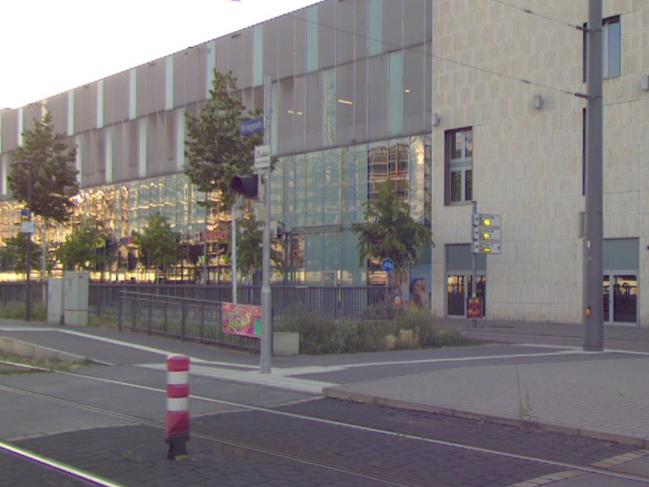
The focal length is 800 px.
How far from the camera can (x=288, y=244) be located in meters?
45.0

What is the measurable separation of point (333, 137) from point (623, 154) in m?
17.6

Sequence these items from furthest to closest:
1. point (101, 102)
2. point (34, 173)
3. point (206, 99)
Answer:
point (101, 102), point (34, 173), point (206, 99)

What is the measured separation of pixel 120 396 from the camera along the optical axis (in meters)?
9.75

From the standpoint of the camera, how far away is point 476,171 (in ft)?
126

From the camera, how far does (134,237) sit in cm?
5164

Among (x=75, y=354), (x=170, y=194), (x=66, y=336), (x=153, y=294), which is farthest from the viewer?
(x=170, y=194)

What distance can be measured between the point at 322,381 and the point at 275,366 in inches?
82.6

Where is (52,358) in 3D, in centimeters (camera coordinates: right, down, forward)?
(-497, 203, 1472)

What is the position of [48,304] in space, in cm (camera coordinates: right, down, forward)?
(-760, 163, 2223)

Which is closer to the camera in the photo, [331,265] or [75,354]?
[75,354]

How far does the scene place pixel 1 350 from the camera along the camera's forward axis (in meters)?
16.1

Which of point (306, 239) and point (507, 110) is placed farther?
point (306, 239)

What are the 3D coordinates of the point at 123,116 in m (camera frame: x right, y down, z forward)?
(-15.50, -9.37, 62.52)

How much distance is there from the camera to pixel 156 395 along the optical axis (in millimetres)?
9894

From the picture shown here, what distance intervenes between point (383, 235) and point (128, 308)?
62.6 feet

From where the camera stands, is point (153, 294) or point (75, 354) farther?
point (153, 294)

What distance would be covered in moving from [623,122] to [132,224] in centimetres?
3891

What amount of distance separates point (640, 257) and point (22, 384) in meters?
28.6

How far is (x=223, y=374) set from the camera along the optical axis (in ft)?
38.3

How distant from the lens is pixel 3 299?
3017 centimetres

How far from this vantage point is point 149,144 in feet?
196

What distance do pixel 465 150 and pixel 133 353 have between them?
2762 centimetres
